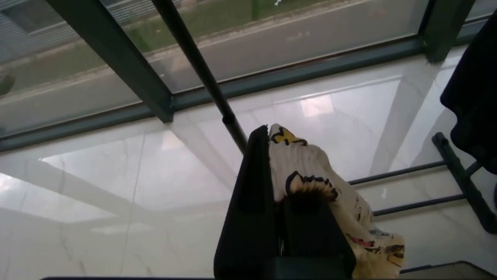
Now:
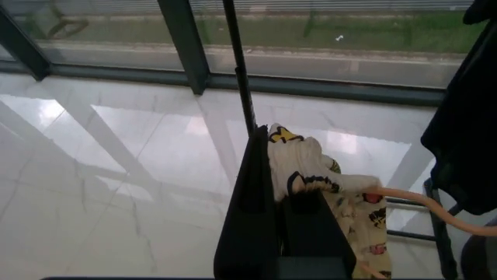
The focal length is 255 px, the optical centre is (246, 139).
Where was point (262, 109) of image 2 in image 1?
[242, 115]
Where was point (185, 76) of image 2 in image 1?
[145, 107]
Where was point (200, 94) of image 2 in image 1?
[171, 121]
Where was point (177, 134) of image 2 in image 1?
[163, 173]
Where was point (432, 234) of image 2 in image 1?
[460, 192]
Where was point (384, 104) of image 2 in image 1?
[363, 69]
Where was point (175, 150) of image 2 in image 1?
[168, 191]
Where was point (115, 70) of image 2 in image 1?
[66, 124]
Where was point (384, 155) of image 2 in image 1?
[382, 124]
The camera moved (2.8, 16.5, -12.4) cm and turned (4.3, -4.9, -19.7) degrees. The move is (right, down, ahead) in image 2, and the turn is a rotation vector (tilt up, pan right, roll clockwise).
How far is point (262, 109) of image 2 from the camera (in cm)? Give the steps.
Match in image 1: (242, 115)
Lens distortion: small
With the camera's turn undone = (242, 115) rotated by (-4.3, 4.9, 19.7) degrees = (268, 138)
Parallax in y = 138 - 109 = 29 px
Pixels from centre = 138 - 139 = -1 px
Depth = (focal length * move down - pixels from centre * move ahead) / parallax = (255 * 16.5 - (-1) * (-12.4)) / 29 = (4207.5 - 12.4) / 29 = 4195.1 / 29 = 144.7 cm
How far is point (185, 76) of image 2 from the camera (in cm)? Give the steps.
Match in image 1: (145, 107)
Lens distortion: small
With the camera's turn undone = (145, 107) rotated by (-4.3, 4.9, 19.7) degrees = (183, 99)
Parallax in y = 99 - 76 = 23 px
Pixels from centre = 99 - 139 = -40 px
Depth = (focal length * move down - pixels from centre * move ahead) / parallax = (255 * 16.5 - (-40) * (-12.4)) / 23 = (4207.5 - 496) / 23 = 3711.5 / 23 = 161.4 cm
